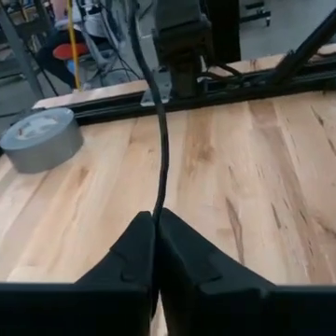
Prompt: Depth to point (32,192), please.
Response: 43.1 cm.

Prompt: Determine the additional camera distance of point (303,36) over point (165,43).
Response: 228.6 cm.

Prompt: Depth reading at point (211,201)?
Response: 35.3 cm.

